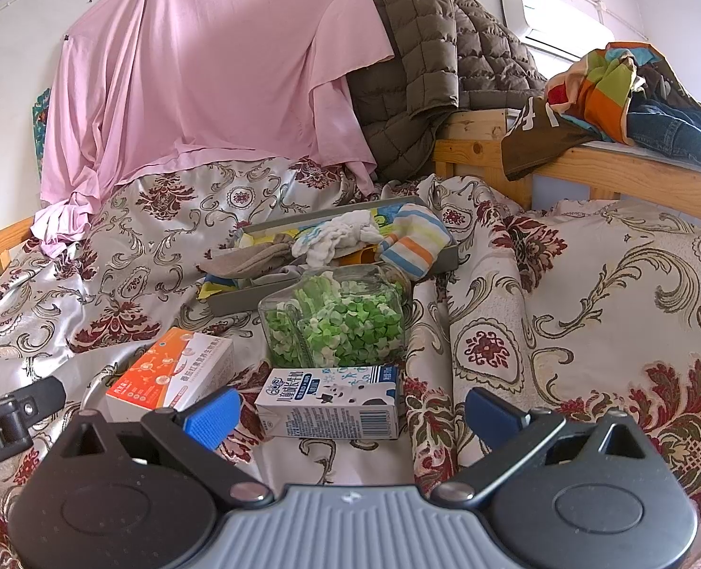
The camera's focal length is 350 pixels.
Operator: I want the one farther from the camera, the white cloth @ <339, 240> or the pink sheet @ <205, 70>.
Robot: The pink sheet, it's more distant.
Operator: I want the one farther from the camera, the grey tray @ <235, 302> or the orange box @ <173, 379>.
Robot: The grey tray, it's more distant.
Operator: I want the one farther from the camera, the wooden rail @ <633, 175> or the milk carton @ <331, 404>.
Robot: The wooden rail, it's more distant.
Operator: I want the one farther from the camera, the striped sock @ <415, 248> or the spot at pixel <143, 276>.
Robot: The spot at pixel <143, 276>, it's more distant.
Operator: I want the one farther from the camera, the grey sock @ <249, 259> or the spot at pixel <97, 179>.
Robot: The spot at pixel <97, 179>, it's more distant.
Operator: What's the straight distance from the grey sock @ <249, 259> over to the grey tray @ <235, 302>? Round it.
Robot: 6cm or so.
